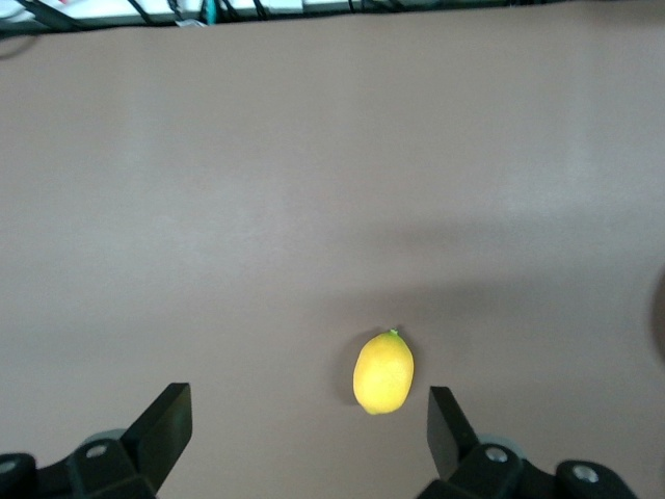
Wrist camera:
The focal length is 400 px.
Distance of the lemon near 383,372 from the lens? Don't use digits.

forty-two centimetres

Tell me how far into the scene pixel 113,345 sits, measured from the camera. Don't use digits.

forty-seven centimetres

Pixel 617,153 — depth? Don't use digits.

forty-seven centimetres

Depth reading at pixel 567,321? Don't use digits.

forty-eight centimetres

